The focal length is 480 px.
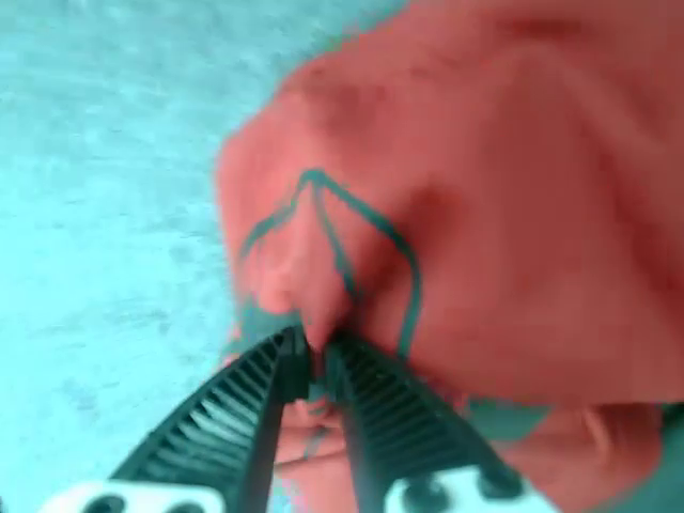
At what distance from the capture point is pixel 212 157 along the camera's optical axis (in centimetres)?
20.9

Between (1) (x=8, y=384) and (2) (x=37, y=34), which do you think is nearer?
(2) (x=37, y=34)

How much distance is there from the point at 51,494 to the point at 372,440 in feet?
0.922

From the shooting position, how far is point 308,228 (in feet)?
0.423

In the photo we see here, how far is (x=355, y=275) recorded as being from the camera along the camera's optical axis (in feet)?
0.411

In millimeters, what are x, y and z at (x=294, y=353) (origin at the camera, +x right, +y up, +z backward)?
(-12, -24, -121)

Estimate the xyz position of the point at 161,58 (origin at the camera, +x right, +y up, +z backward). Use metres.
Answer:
(-0.077, 0.085, -0.208)

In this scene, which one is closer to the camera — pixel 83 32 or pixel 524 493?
pixel 524 493

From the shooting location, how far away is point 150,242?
0.227 m

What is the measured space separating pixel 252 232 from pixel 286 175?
0.084 ft

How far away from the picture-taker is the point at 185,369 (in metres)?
0.234

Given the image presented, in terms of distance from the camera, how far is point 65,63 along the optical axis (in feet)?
0.738

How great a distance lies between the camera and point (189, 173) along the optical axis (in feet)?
0.701

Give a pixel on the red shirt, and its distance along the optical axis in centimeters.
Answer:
[481,192], 11.3 centimeters

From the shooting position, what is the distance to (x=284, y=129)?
0.139 m

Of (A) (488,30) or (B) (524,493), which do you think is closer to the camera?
(B) (524,493)

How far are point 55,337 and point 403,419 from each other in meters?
0.233
